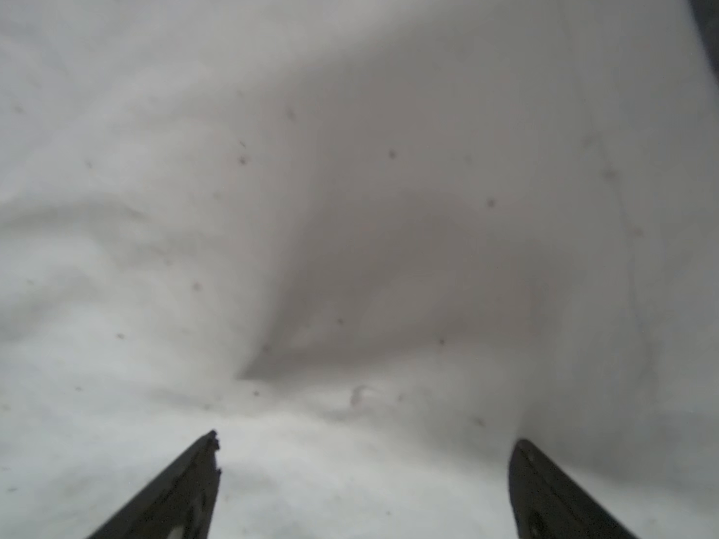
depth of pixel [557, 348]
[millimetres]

Around 92 millimetres

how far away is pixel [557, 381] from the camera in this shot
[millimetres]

Around 94 millimetres

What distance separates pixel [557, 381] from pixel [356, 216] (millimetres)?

Around 74 millimetres

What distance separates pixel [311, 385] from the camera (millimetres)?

Around 112 millimetres

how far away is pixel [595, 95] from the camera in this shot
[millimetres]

Around 79 millimetres

